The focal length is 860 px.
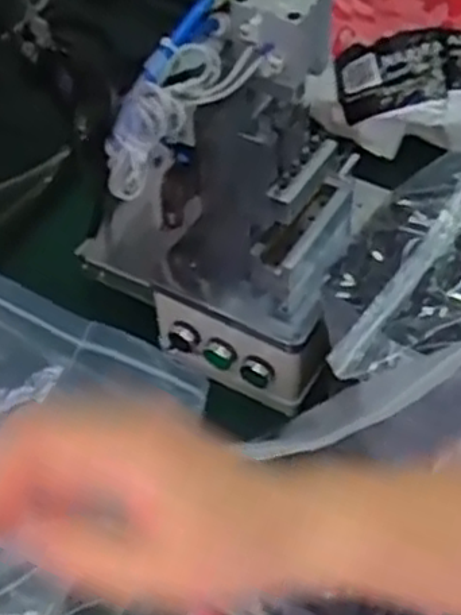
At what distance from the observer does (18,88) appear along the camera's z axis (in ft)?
3.490

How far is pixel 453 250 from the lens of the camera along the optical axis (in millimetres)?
669

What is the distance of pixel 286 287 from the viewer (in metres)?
0.728

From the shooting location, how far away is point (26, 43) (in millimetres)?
1085

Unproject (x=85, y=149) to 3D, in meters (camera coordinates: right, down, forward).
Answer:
(-0.121, -0.134, 0.745)

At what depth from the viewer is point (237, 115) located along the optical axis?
681 millimetres

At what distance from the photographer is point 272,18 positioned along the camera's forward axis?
0.565m

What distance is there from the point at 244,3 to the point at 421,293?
242 mm

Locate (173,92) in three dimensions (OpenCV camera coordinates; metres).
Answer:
(-0.036, -0.138, 0.565)

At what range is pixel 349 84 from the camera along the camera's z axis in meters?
0.911

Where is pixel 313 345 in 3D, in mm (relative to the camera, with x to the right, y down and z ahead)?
(71, 33, 724)

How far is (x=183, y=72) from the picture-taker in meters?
0.583

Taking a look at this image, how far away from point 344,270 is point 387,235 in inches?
1.74

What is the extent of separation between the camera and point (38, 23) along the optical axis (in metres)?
1.081
